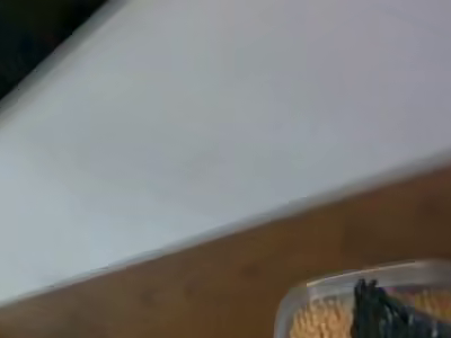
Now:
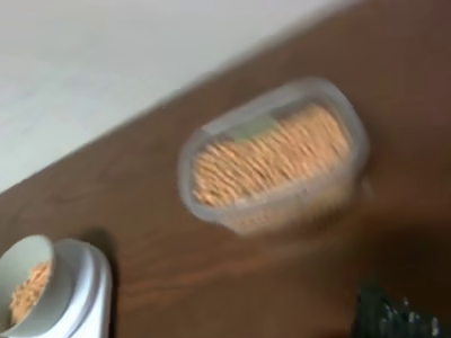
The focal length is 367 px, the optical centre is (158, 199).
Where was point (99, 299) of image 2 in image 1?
out of view
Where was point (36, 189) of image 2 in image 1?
[126, 281]
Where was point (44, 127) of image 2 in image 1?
[143, 224]
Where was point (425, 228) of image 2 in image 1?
out of view
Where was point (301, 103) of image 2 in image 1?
[437, 286]
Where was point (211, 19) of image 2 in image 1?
[329, 149]
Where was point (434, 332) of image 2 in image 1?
on the gripper
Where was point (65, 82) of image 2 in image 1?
[170, 189]
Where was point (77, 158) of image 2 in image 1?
[170, 258]
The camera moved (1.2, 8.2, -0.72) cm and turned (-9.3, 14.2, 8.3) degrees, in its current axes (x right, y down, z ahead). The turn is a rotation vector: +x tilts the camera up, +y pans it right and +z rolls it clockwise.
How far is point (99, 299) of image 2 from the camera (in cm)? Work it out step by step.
Same point in image 1: out of view, so can't triangulate
Estimated depth ≈ 40.3 cm
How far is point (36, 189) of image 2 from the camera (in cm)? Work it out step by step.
Same point in image 1: (126, 281)
Lens distortion: small
With the camera's turn undone = (126, 281) rotated by (9.3, -14.2, -8.3) degrees = (41, 233)
Parallax in y = 233 − 189 = 44 px
Pixels from centre = 233 − 199 = 34 px
Depth = (focal length × move down − pixels from centre × move ahead) / parallax = (367 × 8.2 − 34 × (-0.72)) / 44 = (3009.4 − (-24.48)) / 44 = 3033.88 / 44 = 69.0 cm
